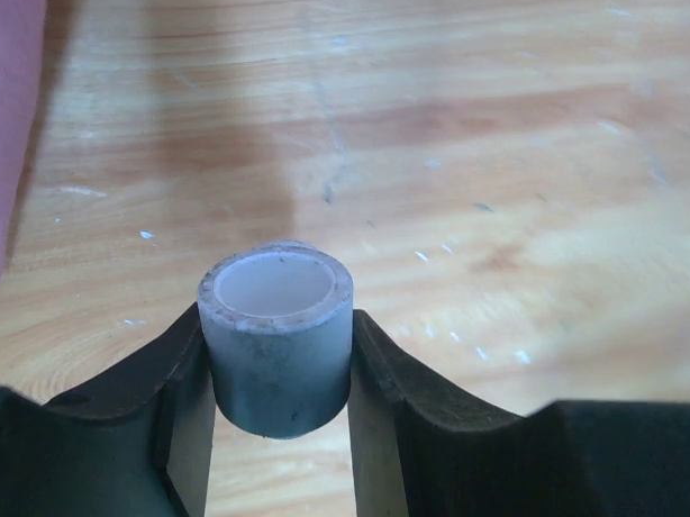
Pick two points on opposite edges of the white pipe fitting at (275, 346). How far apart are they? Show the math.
Real size ≈ 4.5 cm
Opposite edges: (275, 243), (275, 438)
Apparent size = 438 − 243 = 195 px
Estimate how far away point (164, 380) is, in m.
0.084
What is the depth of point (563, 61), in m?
0.159
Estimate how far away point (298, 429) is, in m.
0.110
